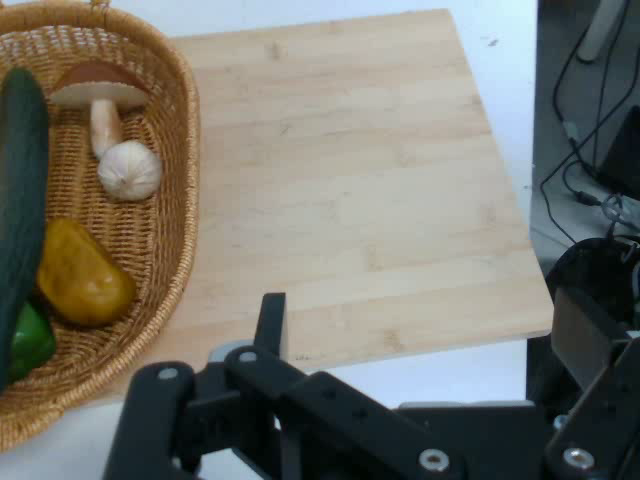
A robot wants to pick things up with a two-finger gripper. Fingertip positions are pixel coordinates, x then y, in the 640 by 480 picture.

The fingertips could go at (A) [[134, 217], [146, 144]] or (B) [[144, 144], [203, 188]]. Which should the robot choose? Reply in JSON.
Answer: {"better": "A", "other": "slips"}

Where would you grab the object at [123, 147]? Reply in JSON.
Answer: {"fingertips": [[129, 217], [151, 145]]}

